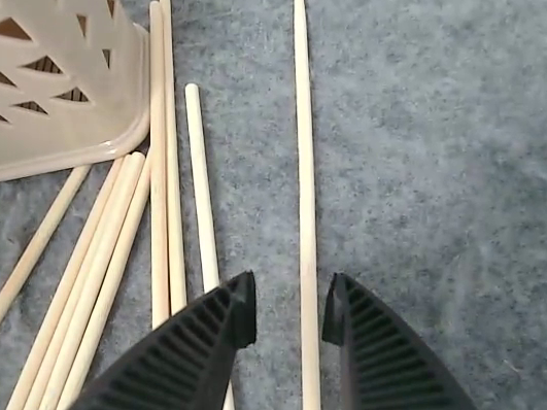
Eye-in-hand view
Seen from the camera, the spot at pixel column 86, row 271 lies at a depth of 181 mm.
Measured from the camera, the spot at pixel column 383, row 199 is 172 mm away.
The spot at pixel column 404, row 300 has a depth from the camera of 157 mm.
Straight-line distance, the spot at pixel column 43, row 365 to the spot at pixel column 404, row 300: 131 mm.
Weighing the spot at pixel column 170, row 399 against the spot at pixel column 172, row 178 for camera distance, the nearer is the spot at pixel column 170, row 399.
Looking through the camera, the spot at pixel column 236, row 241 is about 178 mm away.
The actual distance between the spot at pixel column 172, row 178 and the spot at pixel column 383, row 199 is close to 84 mm.
